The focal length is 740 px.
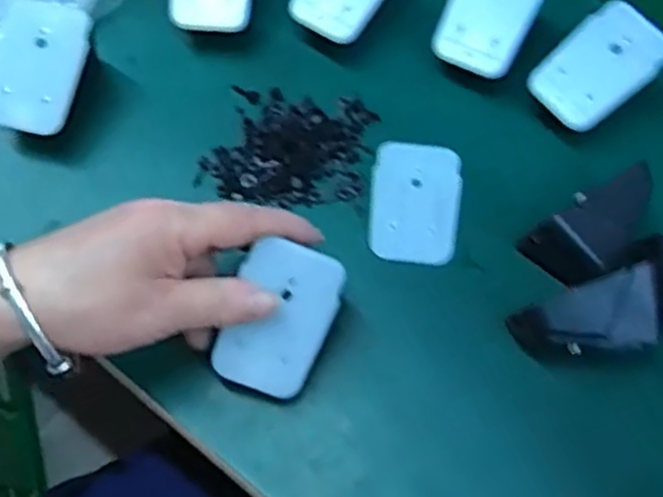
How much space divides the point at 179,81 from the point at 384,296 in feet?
0.586

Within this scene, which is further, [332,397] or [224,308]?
[332,397]

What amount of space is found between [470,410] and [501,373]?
0.96 inches

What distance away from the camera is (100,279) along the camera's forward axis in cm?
29.8

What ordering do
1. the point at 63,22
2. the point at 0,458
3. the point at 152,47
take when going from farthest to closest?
the point at 0,458, the point at 152,47, the point at 63,22

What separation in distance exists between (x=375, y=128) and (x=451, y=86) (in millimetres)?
55

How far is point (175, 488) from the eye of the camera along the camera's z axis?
49.7 cm

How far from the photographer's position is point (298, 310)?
1.124 feet

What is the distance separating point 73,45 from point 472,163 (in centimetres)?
22.3

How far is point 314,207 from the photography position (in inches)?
15.69

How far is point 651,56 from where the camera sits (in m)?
0.388

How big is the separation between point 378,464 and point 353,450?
0.045 feet

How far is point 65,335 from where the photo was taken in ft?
0.976

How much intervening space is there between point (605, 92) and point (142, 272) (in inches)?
10.14

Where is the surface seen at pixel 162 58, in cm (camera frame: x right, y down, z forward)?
(-10.0, -11.3, 44.7)

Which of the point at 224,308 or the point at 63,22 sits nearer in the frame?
the point at 224,308

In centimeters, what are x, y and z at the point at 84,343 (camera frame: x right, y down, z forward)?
(-9.8, 3.8, 30.2)

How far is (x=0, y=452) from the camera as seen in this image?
993 mm

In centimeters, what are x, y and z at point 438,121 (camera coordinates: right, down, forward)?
(6.1, -7.3, 42.3)

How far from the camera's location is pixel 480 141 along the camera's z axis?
0.417 metres

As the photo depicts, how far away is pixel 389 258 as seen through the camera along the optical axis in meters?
0.387

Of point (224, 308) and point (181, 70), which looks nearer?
point (224, 308)

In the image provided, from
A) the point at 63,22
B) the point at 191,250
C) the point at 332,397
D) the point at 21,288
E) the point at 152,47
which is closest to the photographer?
the point at 21,288
